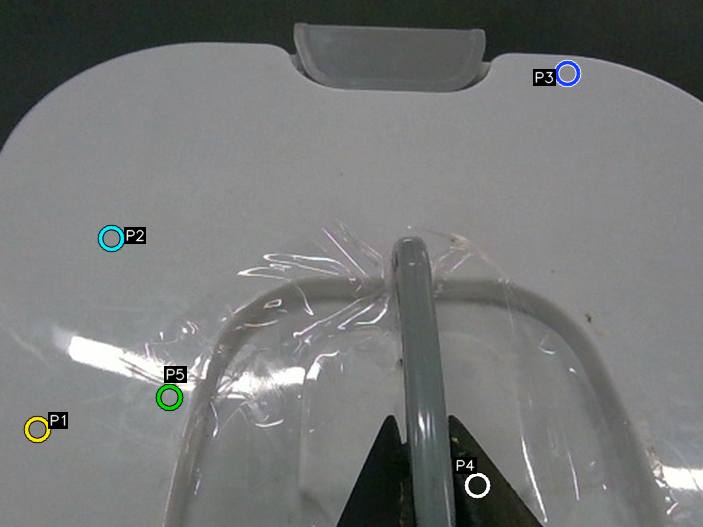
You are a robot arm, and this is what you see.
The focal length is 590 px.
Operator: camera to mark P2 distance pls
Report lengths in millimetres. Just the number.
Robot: 153
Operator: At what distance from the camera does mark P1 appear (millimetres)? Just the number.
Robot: 122
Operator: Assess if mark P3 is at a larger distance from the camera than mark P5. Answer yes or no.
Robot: Yes
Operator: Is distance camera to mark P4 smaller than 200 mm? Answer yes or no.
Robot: Yes
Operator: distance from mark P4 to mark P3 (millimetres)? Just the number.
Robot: 157
